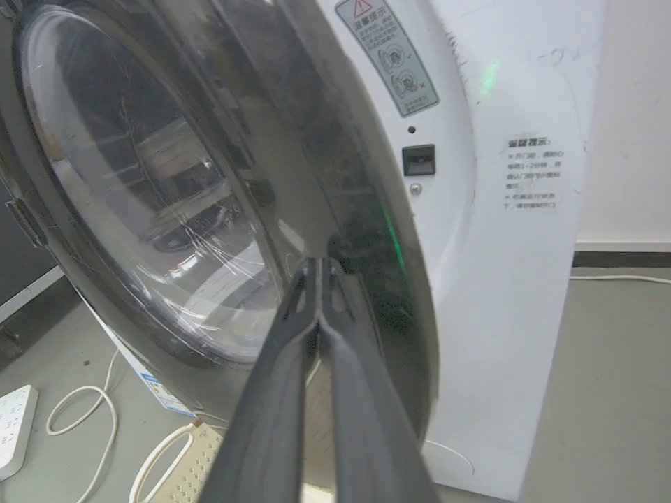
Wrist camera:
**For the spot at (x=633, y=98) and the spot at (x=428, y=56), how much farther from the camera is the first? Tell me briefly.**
40.0cm, approximately.

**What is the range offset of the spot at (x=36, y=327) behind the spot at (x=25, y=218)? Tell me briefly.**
Just about 69.0cm.

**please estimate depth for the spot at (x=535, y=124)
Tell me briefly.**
19.8cm, roughly.

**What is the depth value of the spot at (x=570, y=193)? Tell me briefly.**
The camera is 21.3cm from the spot at (x=570, y=193).

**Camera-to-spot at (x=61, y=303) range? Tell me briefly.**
The spot at (x=61, y=303) sits about 115.1cm away.

